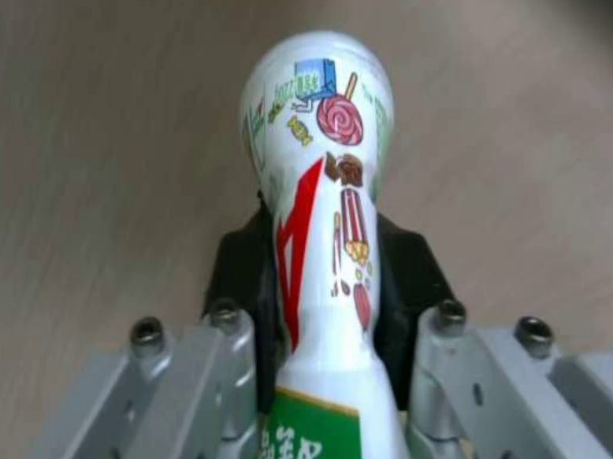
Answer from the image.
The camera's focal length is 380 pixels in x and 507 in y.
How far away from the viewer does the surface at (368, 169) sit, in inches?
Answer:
About 4.3 in from the camera.
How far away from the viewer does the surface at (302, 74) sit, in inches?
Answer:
About 4.4 in from the camera.
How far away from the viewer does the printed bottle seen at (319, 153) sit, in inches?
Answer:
About 4.1 in from the camera.
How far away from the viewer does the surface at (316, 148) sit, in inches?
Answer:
About 4.1 in from the camera.
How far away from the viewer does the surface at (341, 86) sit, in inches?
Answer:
About 4.4 in from the camera.
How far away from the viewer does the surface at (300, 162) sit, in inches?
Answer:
About 4.1 in from the camera.
